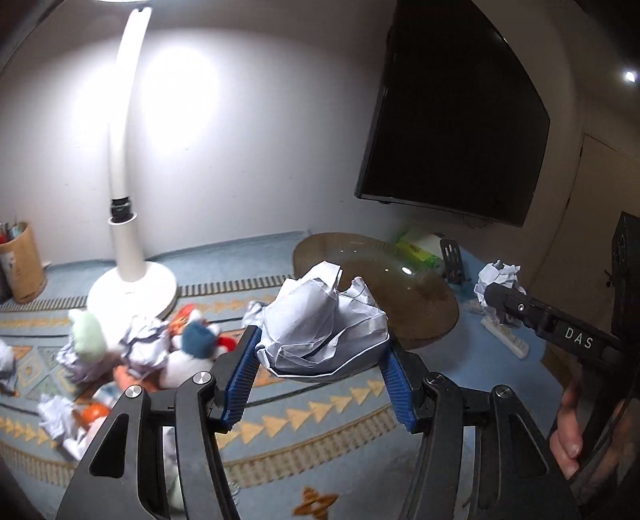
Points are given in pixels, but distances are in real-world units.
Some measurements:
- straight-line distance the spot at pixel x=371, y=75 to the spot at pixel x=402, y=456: 59.5 centimeters
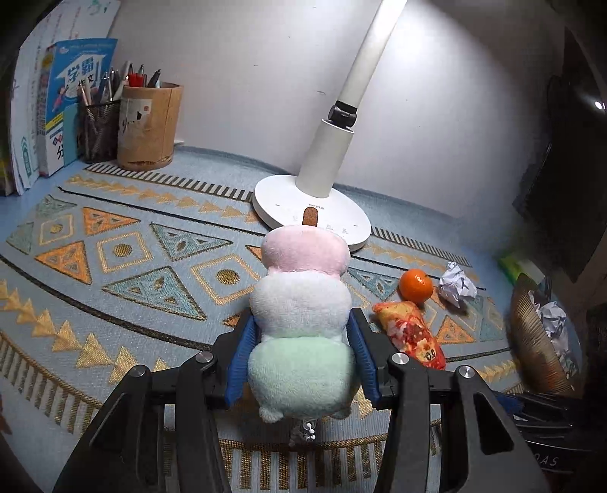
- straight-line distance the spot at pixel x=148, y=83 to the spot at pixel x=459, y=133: 49.3 centimeters
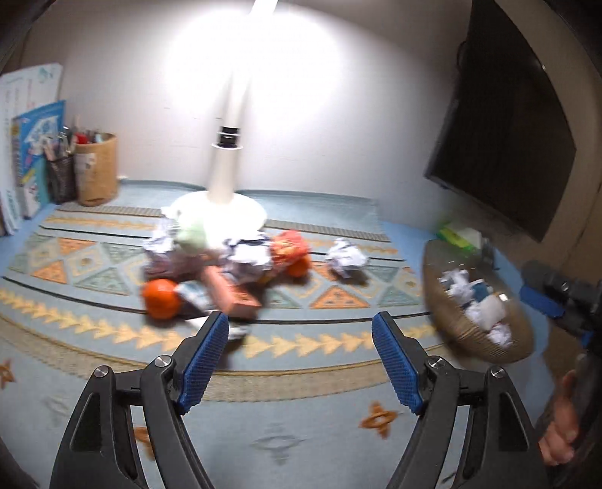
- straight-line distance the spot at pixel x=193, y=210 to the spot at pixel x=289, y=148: 26.6 centimeters
